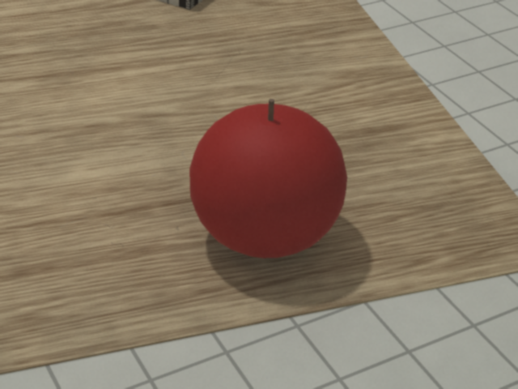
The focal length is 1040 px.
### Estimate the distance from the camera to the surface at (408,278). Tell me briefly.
About 0.481m.

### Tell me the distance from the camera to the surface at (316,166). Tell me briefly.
0.453m from the camera.

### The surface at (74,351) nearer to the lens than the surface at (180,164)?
Yes.

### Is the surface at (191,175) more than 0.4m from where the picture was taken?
Yes.

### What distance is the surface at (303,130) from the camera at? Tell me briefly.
Depth: 0.458m.

